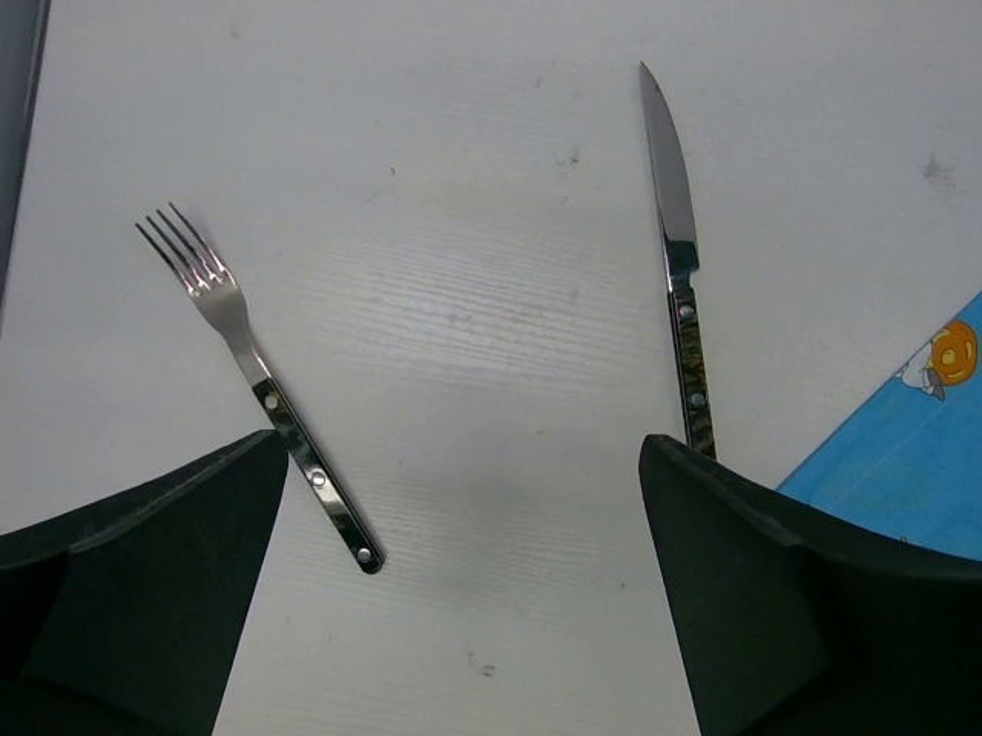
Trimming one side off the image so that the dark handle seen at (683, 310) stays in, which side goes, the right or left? Left
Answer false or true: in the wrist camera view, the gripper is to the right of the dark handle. False
